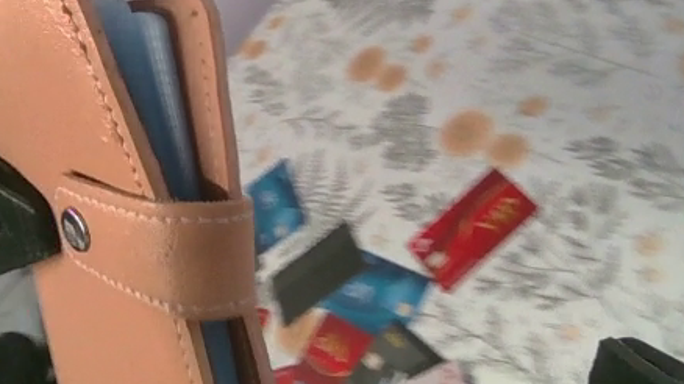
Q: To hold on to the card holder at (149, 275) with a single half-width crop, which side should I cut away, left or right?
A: Right.
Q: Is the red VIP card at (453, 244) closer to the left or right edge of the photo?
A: Right.
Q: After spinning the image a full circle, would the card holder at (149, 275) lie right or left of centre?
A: Left.
